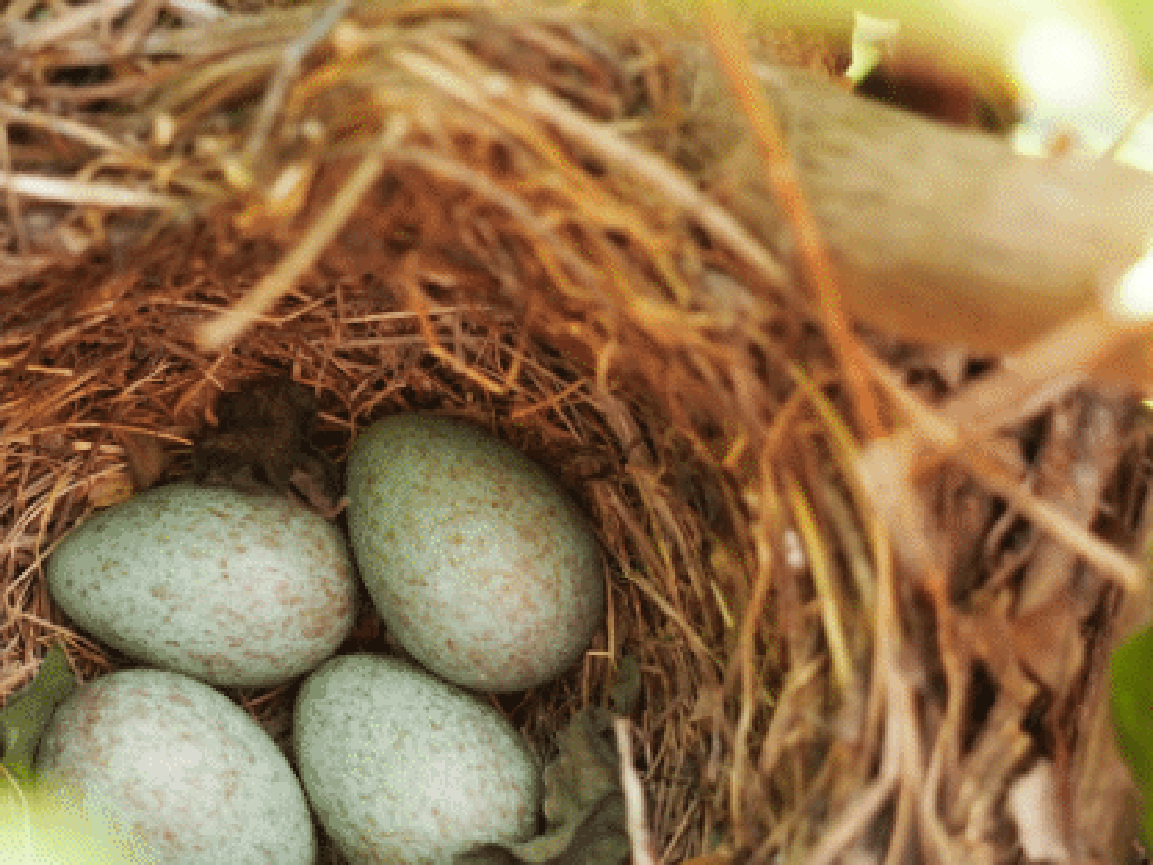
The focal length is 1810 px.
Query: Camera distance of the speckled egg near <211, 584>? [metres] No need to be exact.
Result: 0.16
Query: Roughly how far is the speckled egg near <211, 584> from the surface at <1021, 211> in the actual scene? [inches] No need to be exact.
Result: 4
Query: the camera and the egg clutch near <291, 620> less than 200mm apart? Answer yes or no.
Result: yes
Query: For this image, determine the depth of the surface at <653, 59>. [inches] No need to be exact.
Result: 5
